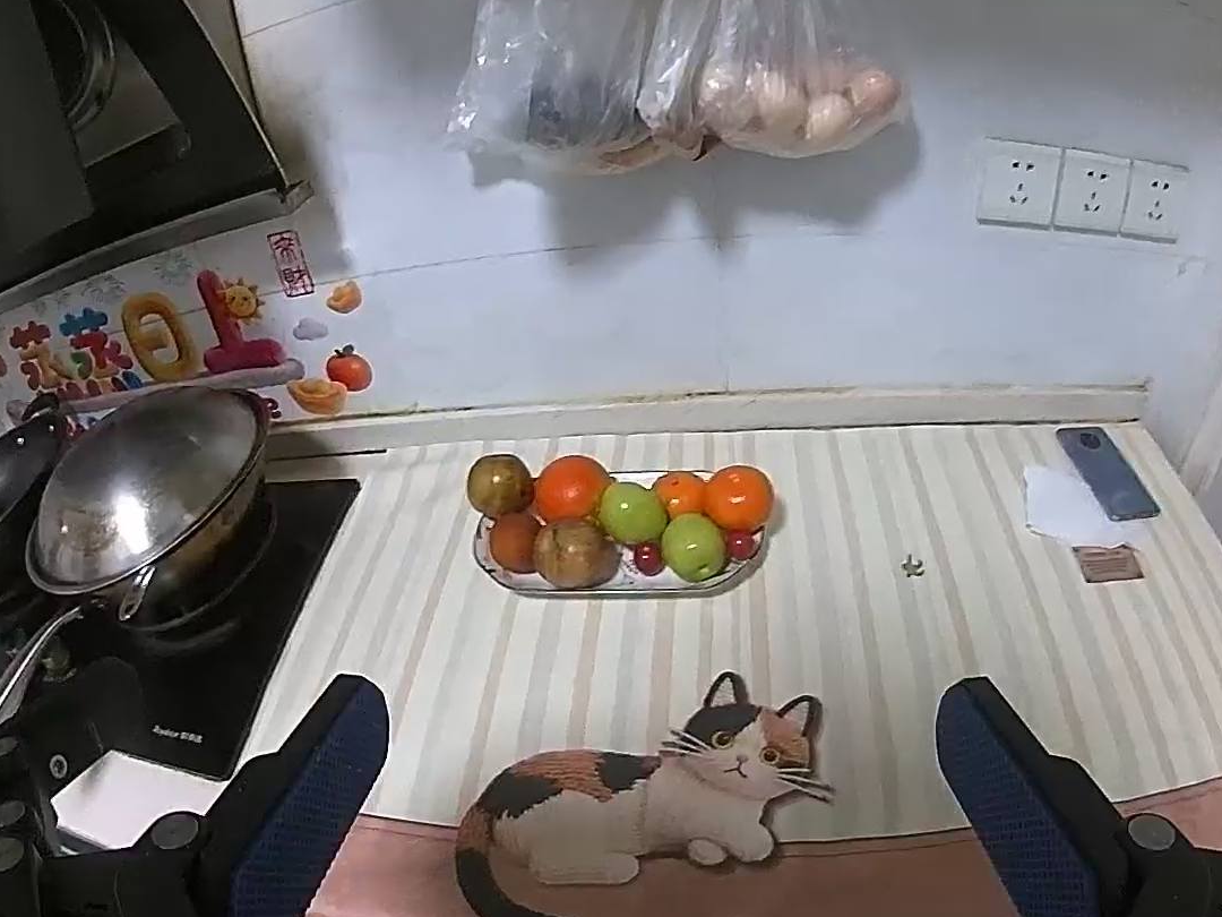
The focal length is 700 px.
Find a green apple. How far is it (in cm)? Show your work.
Position in the image: (629, 511)
Edge pixels: (598, 503), (665, 526)
Apparent span = √((665 - 598)² + (526 - 503)²) = 71 px
Real span ≈ 6.3 cm
Depth = focal length × real span / apparent span = 700 × 6.3 / 71 = 62.1 cm
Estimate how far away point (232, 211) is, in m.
0.55
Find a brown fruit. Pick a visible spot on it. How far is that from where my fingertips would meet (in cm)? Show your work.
Where the fingertips would meet: at (664, 679), depth ≈ 12.9 cm
Brown fruit: at (573, 553), depth ≈ 60.2 cm
Forward = object depth - fingertip depth = 60.2 - 12.9 = 47.3 cm
Right of the fingertips ≈ -7.5 cm
Down from the fingertips ≈ 2.1 cm
Total distance = √(forward² + right² + down²) = √(47.3² + (-7.5)² + 2.1²) = 47.9 cm
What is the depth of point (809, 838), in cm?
45.3
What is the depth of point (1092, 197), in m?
0.59
